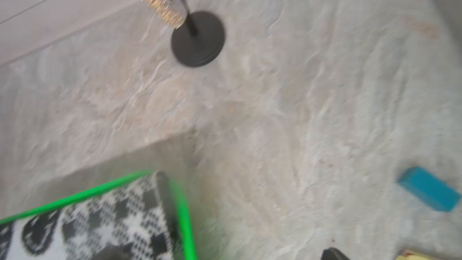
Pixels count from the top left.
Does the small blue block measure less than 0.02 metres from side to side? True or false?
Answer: false
